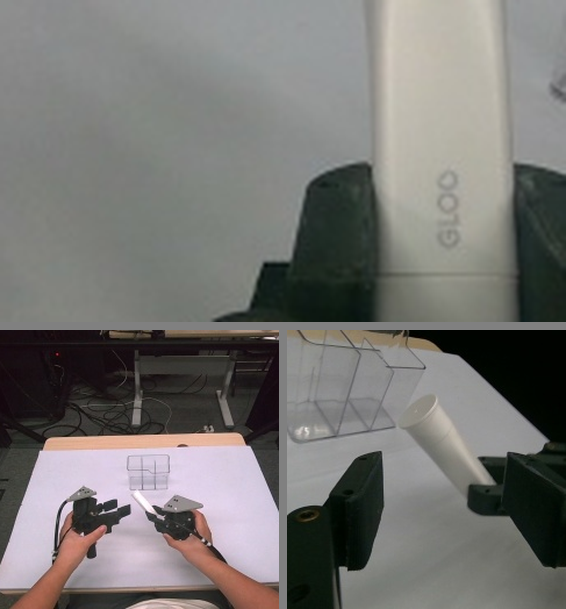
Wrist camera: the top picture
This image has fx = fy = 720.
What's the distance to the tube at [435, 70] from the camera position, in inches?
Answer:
3.3 inches.
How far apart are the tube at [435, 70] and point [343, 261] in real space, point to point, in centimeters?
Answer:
2.6 centimeters.
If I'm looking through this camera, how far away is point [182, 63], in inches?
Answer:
11.1 inches.
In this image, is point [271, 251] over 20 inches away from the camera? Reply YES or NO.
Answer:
NO.
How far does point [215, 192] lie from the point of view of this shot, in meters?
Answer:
0.230 meters.
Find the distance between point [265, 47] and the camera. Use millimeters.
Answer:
285 millimeters.
